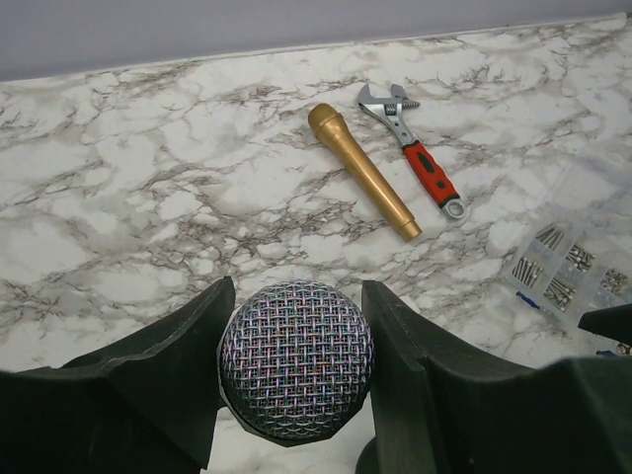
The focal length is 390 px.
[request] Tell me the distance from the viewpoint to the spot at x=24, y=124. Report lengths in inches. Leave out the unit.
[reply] 22.1
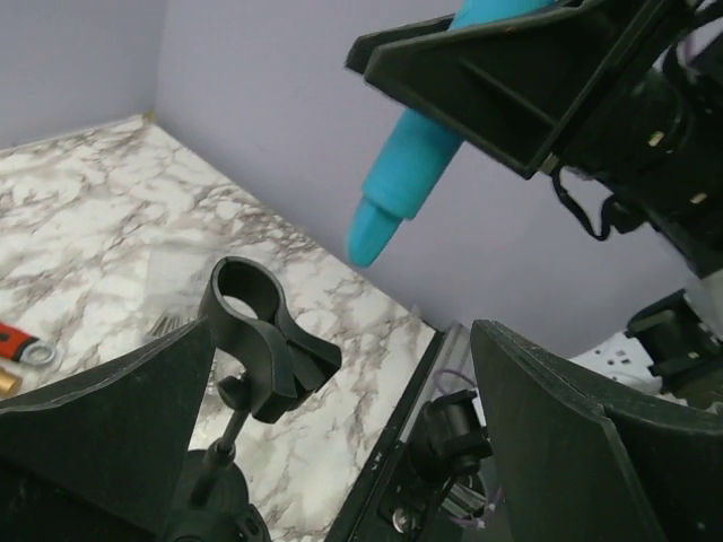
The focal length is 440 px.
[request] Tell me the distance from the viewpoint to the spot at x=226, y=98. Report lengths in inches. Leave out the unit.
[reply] 32.2
